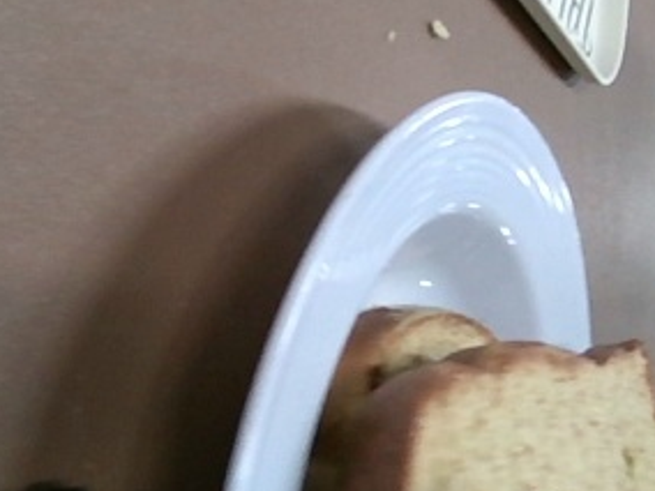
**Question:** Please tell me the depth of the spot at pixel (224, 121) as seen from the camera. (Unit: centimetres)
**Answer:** 19.2 centimetres

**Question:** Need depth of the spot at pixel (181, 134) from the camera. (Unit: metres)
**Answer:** 0.180 metres

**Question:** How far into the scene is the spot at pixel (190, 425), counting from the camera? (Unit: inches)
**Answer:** 7.4 inches

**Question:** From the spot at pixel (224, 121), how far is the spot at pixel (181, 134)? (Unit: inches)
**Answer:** 0.6 inches

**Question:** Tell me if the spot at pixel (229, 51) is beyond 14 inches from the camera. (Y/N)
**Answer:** N

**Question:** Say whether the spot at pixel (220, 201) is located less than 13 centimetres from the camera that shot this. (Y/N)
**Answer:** N

